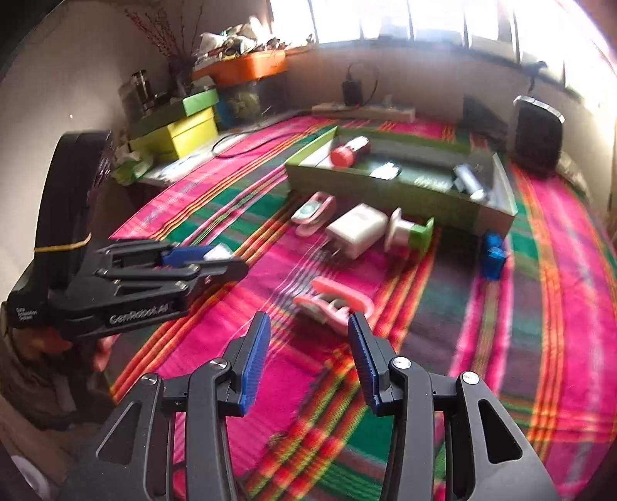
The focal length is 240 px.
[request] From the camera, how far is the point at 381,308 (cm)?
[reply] 15.0 cm
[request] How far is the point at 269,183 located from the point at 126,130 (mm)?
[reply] 948 mm
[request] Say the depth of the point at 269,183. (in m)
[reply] 0.294 m
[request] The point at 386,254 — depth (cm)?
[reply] 18.2 cm
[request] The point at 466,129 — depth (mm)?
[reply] 406 mm
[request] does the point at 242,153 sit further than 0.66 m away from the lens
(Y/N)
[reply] N
